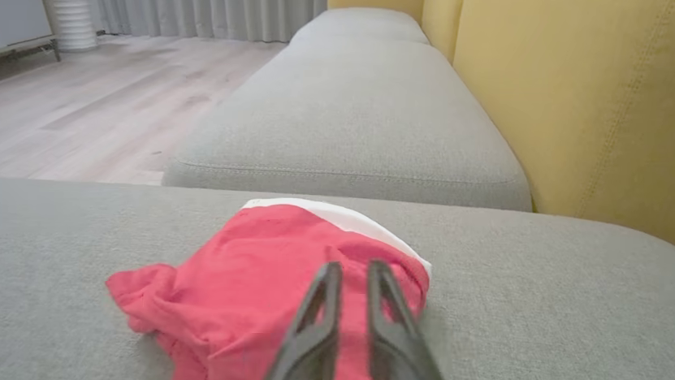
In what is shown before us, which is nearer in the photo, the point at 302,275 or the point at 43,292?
the point at 302,275

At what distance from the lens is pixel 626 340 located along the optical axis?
0.813 feet

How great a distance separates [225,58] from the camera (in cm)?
291.7

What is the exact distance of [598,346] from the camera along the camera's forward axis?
242 millimetres

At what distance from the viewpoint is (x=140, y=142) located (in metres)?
1.538

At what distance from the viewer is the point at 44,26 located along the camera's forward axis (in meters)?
2.641

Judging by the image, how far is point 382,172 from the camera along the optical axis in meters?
0.570

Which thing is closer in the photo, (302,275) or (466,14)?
(302,275)

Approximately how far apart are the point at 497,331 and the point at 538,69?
567 mm

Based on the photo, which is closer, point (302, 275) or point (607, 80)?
point (302, 275)

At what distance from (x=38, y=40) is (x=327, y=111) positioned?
2.745m

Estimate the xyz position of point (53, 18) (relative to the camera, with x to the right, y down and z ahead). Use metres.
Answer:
(-1.824, -1.098, 2.710)

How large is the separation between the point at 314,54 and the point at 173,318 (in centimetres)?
102.4

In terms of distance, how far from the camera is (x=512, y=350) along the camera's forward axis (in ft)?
0.769

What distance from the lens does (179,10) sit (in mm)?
3611

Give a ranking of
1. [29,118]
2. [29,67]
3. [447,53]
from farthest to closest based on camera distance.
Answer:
[29,67] > [29,118] > [447,53]

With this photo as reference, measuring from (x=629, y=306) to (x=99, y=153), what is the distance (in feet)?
5.220

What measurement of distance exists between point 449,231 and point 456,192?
214 mm

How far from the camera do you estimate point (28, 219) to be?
13.89 inches

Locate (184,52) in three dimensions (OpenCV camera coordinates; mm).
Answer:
(-1113, -995, 3080)

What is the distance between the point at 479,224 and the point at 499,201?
0.213 metres

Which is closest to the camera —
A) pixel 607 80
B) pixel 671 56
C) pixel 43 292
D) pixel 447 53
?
pixel 43 292

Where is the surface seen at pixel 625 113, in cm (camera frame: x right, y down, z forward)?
(34.1, -9.1, 47.2)
